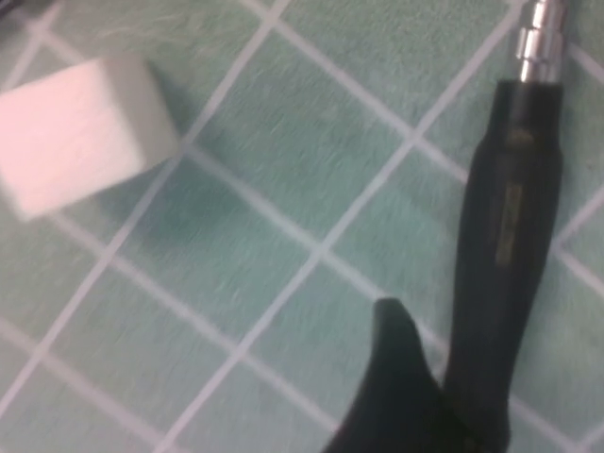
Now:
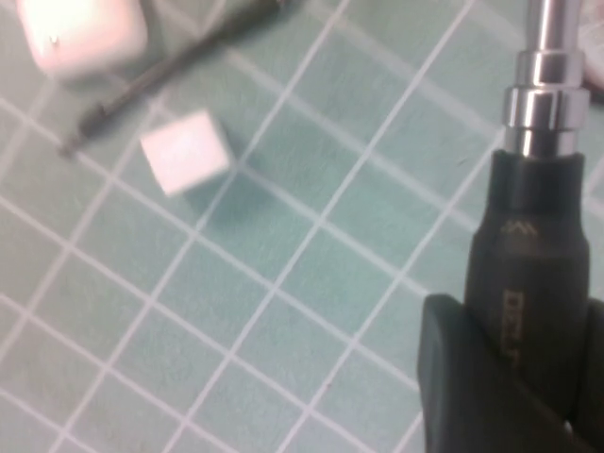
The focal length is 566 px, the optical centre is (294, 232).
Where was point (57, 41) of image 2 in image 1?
out of view
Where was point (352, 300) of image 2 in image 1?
hidden
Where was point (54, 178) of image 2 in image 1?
out of view
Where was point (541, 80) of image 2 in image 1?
moved
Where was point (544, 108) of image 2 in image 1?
moved
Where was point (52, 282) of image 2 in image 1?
out of view
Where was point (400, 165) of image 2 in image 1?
hidden
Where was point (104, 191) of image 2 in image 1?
out of view
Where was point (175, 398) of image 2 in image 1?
out of view
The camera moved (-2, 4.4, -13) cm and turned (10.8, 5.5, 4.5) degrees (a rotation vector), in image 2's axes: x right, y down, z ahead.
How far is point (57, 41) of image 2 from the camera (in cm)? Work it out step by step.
Same point in image 1: out of view, so can't triangulate
Depth by eye ≈ 25.2 cm
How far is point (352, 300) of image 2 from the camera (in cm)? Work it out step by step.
Same point in image 1: hidden, so can't triangulate
Depth by eye ≈ 30.4 cm
